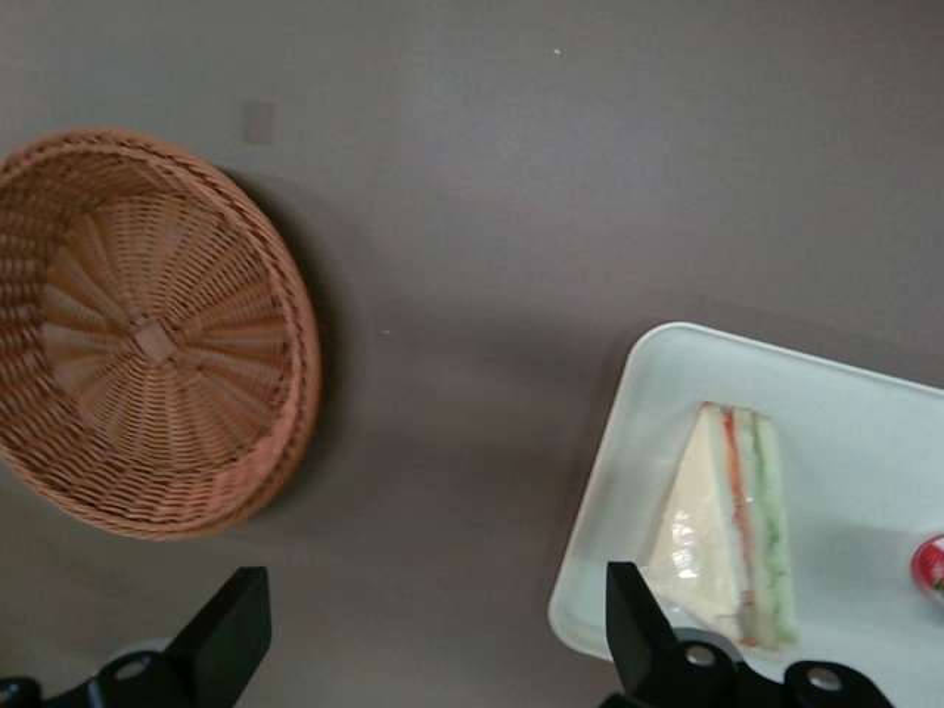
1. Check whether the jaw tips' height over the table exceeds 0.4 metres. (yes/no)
no
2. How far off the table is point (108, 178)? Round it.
Its height is 0.03 metres.
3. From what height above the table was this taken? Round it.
It's 0.41 metres up.
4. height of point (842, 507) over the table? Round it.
Its height is 0.00 metres.
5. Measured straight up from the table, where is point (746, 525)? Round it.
Its height is 0.07 metres.
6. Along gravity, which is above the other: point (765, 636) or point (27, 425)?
Point (765, 636) is higher.
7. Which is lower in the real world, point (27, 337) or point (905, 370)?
Point (905, 370) is lower.
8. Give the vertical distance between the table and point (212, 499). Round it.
It's 0.04 metres up.
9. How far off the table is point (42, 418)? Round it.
It's 0.03 metres up.
